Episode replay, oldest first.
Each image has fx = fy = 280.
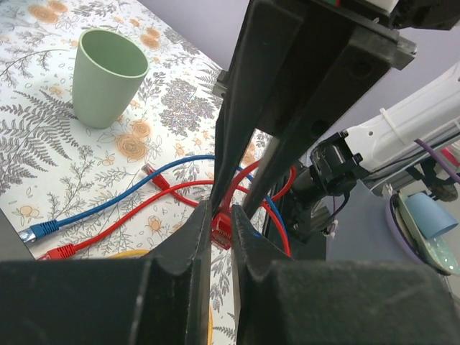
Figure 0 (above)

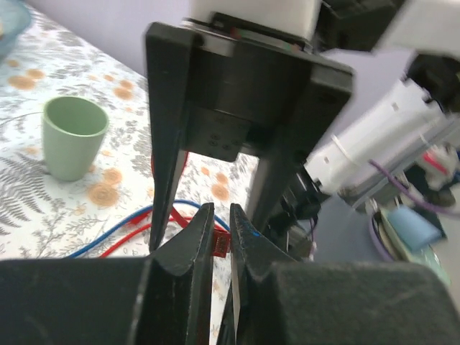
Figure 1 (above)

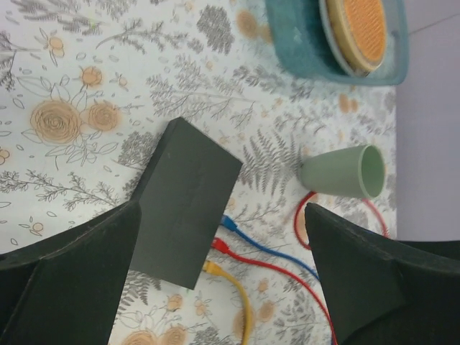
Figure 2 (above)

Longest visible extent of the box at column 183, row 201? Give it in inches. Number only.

6

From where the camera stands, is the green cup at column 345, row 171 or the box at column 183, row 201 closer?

box

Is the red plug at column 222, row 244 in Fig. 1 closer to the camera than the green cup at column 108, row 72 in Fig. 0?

Yes.

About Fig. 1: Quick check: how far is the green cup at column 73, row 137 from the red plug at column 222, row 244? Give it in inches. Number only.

11

